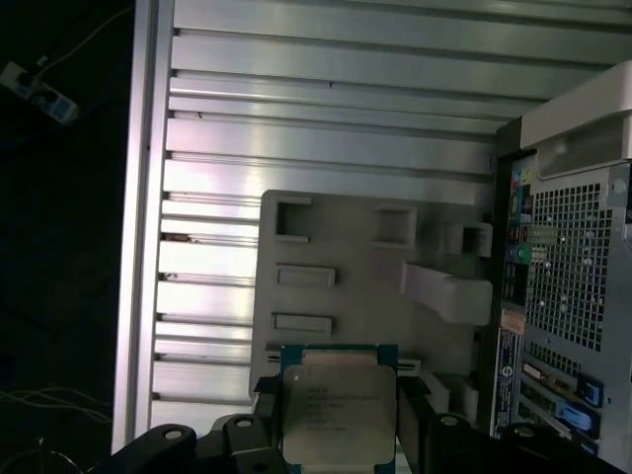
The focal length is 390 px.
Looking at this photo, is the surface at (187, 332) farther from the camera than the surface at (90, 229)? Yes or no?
no
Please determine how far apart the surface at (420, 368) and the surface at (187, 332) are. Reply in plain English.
Straight line: 23.3 centimetres.
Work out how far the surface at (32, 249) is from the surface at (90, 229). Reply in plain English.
Around 18.7 centimetres, point to point.
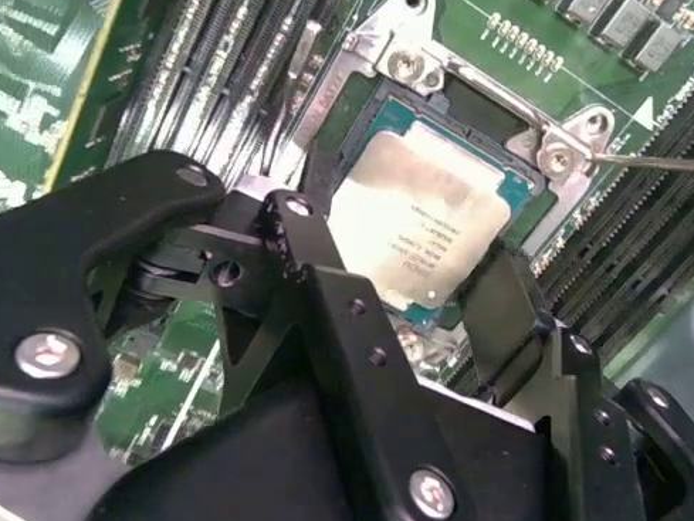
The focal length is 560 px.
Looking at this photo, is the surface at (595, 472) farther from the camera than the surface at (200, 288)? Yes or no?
no
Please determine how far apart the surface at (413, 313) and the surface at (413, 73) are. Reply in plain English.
Straight line: 6.9 centimetres.
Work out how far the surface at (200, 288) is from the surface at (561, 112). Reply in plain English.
Around 10.1 centimetres, point to point.
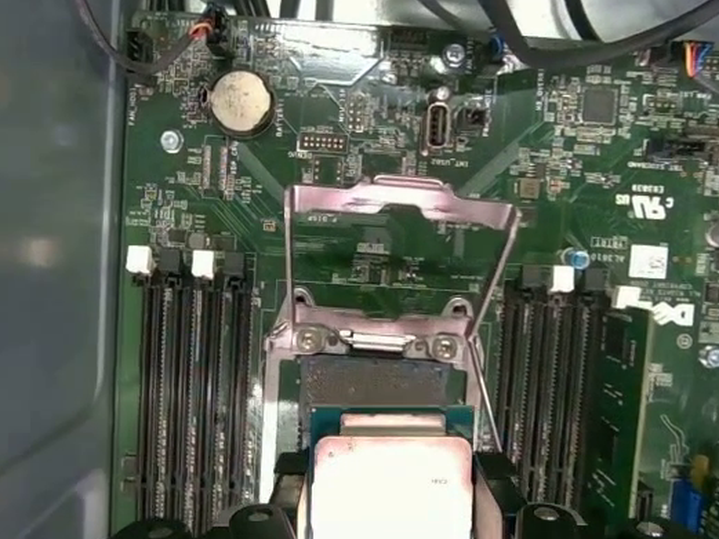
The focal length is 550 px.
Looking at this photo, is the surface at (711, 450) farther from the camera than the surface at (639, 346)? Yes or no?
yes
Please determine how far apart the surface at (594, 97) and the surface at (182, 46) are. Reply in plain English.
Straight line: 13.9 centimetres.
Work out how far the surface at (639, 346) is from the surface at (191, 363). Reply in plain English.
Around 14.7 centimetres, point to point.
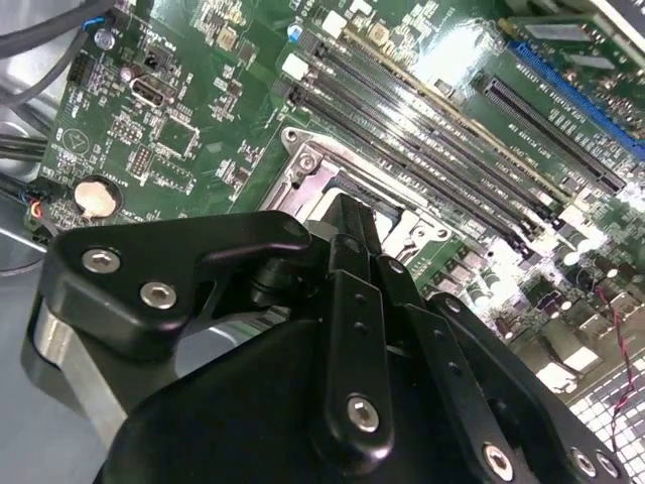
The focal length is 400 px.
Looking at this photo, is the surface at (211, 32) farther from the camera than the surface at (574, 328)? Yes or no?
no
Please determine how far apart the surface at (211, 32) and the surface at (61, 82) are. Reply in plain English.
Straight line: 8.1 centimetres.
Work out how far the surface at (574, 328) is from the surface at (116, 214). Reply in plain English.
Around 26.6 centimetres, point to point.
